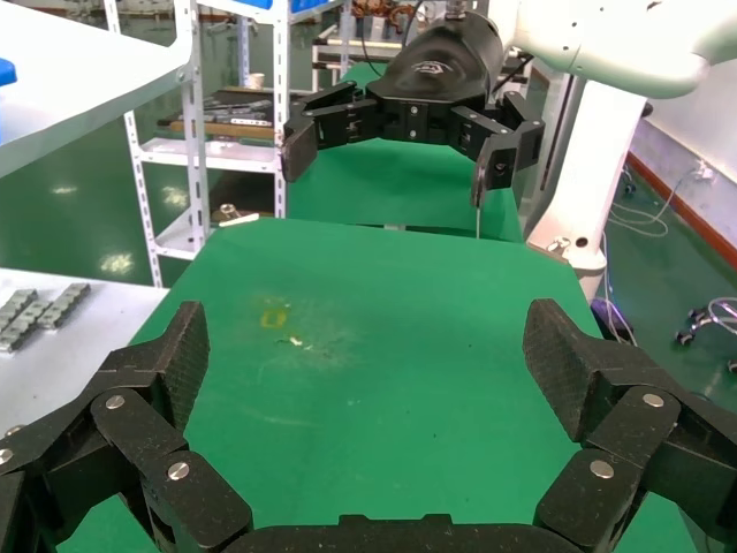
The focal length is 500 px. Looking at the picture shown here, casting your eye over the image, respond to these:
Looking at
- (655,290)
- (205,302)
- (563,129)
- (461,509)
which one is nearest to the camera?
(461,509)

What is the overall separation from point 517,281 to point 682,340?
1.729 m

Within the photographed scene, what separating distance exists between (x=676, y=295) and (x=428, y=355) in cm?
227.9

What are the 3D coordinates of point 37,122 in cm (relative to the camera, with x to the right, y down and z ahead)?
(-28.0, -13.0, 40.2)

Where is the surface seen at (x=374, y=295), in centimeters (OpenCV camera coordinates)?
(0.7, 2.7, 71.7)

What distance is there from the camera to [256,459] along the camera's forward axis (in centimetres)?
46.7

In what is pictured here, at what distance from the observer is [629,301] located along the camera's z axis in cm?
238.3

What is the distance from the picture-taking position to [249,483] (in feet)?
1.457

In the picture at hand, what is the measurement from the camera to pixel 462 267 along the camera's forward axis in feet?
2.639

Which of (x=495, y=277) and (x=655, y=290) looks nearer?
(x=495, y=277)

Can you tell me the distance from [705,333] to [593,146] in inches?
44.14

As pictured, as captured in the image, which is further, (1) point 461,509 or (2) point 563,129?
(2) point 563,129

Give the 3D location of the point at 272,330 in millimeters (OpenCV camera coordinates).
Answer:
(-123, 68, 630)

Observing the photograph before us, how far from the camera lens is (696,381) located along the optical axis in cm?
196.5

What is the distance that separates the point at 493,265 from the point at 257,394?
448mm

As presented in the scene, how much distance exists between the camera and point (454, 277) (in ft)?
2.561

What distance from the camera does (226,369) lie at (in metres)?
0.561

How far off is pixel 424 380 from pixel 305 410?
0.478 ft

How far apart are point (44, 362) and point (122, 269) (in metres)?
1.530

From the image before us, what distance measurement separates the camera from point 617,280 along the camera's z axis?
2525 millimetres

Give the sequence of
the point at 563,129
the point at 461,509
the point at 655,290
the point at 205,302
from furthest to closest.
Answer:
1. the point at 655,290
2. the point at 563,129
3. the point at 205,302
4. the point at 461,509

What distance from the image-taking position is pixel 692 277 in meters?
2.607
